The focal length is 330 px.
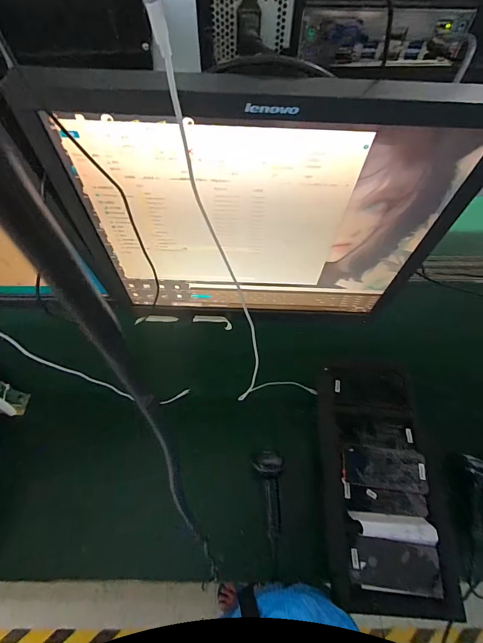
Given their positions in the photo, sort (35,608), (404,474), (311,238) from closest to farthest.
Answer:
1. (311,238)
2. (404,474)
3. (35,608)

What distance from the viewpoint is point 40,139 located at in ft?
0.859

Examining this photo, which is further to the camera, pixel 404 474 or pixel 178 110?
pixel 404 474

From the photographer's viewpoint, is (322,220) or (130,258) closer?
(322,220)

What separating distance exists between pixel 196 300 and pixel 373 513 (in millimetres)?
540

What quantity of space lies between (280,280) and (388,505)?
20.93 inches

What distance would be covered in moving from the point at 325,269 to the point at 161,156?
221mm

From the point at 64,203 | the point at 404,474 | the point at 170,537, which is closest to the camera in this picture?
the point at 64,203

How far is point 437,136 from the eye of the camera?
25.6cm

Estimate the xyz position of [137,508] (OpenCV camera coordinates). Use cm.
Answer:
(-29.6, 53.4, 95.6)

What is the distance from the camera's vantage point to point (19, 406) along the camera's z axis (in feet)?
2.778

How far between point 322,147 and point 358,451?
0.627 meters

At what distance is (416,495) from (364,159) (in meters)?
0.657

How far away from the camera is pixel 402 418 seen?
745 millimetres

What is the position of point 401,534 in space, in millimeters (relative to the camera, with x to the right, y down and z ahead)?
(289, 386, 605)

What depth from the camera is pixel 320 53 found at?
328mm

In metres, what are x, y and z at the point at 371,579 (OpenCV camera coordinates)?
(0.228, 0.453, 0.587)

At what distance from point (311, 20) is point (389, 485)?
2.444ft

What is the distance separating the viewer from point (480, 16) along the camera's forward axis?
0.310m

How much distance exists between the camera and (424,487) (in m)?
0.660

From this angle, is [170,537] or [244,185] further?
[170,537]

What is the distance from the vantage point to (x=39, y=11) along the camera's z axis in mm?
308

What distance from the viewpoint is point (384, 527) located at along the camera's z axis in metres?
0.618
